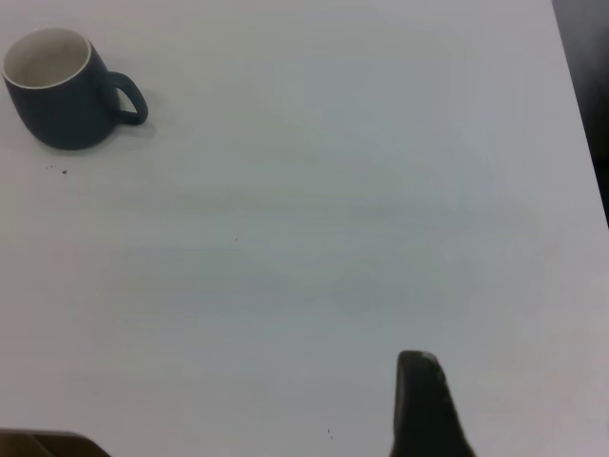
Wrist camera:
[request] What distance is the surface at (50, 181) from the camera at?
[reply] around 57.0 centimetres
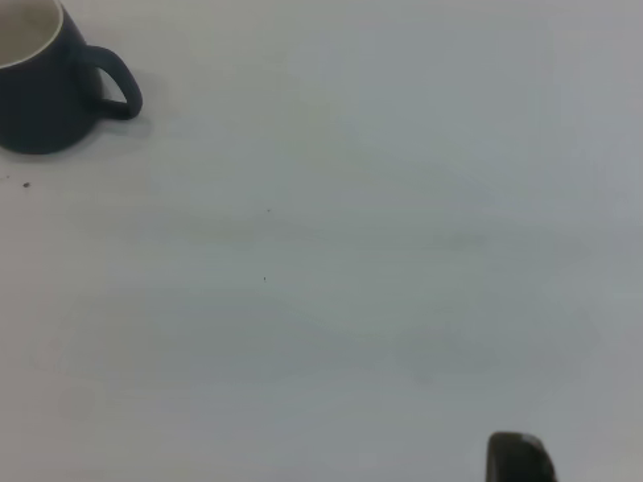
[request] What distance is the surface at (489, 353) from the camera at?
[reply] around 49.8 centimetres
